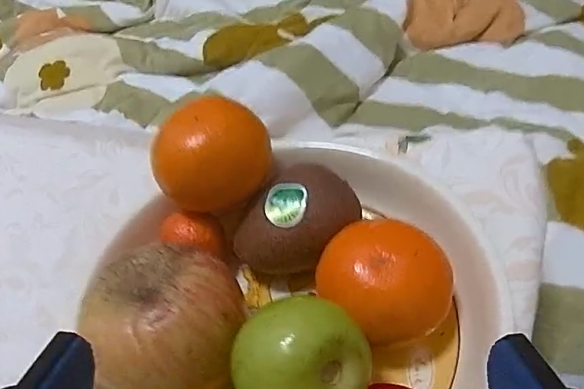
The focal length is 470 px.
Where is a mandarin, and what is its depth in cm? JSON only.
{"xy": [386, 272], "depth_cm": 18.1}
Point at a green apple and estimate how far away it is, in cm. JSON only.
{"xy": [300, 359], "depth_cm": 14.9}
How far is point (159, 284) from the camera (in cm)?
17.0
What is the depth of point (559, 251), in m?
0.354
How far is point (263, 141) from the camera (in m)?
0.220
